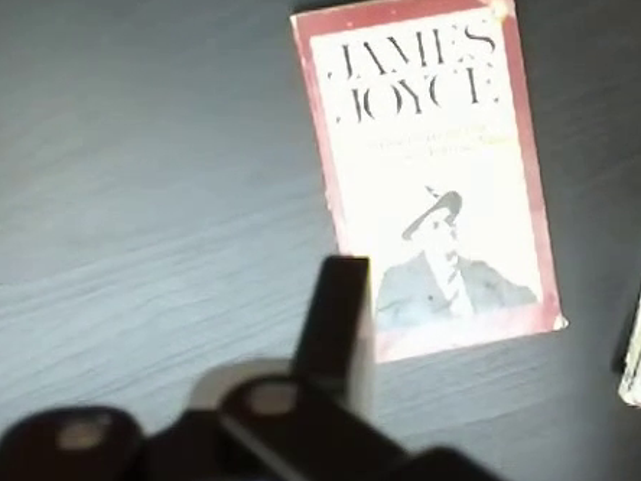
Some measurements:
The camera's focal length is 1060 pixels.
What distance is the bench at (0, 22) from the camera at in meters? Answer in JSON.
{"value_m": 0.521}
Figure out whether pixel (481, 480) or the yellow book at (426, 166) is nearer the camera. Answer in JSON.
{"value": "pixel (481, 480)"}
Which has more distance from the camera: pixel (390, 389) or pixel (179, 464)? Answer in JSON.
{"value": "pixel (390, 389)"}
